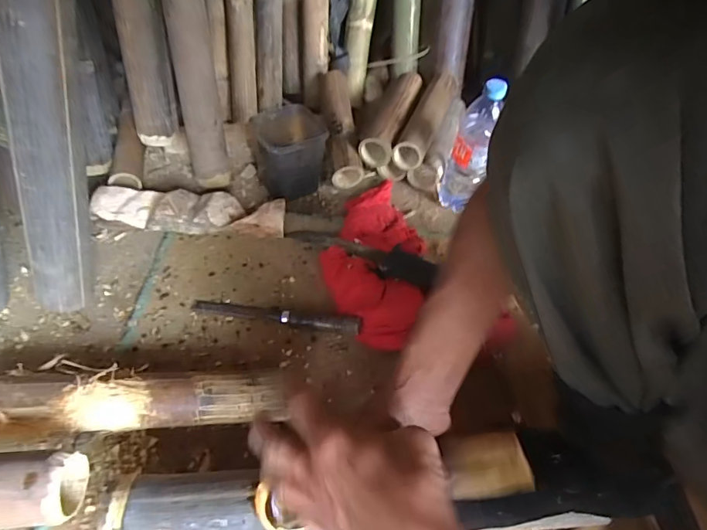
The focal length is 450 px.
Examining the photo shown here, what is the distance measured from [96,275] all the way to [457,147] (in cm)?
58.7

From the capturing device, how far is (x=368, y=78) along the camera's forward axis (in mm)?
978

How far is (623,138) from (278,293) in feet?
1.752

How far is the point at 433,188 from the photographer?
840 mm

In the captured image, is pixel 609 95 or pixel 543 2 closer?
pixel 609 95

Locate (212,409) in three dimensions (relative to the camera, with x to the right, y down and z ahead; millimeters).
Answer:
(-160, 162, 498)

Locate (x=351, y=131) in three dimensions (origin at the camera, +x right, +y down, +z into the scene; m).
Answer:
(-0.005, -0.241, 0.813)

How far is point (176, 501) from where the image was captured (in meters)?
0.415

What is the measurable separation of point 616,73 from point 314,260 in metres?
0.558

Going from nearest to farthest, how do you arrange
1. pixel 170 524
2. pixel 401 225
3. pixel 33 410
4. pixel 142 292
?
pixel 170 524 < pixel 33 410 < pixel 142 292 < pixel 401 225

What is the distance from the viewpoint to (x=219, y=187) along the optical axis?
78.1 centimetres

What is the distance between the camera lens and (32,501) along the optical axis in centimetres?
37.9

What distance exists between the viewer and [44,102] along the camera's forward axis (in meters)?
0.452

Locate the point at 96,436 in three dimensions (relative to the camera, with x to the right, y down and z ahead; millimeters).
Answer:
(-296, 197, 500)

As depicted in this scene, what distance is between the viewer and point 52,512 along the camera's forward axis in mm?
384

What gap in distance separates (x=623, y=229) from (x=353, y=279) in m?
0.467

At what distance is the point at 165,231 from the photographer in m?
0.696

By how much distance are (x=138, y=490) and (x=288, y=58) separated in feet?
2.621

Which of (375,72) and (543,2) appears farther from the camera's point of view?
(375,72)

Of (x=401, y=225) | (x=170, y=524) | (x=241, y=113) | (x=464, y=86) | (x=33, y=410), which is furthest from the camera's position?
(x=464, y=86)

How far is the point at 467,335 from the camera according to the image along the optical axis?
1.285 feet

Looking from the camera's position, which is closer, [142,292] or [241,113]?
[142,292]

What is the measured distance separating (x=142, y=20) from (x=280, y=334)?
507 millimetres
